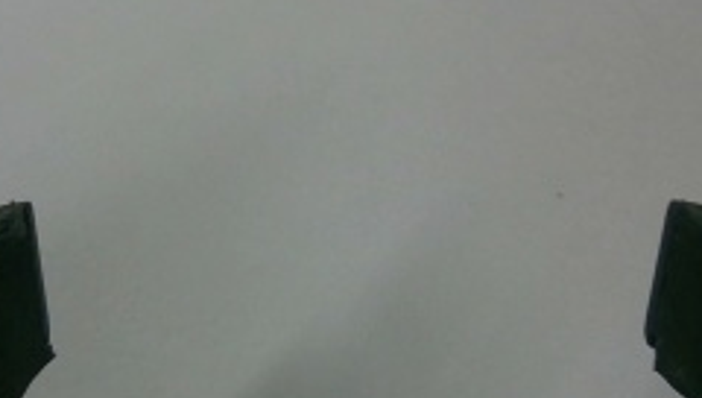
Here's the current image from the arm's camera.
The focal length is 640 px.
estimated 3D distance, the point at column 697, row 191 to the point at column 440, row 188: 80mm.
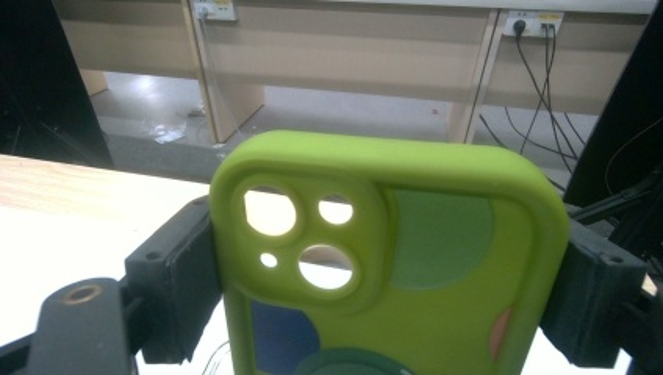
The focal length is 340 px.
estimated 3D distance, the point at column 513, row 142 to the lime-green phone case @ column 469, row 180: 1778mm.
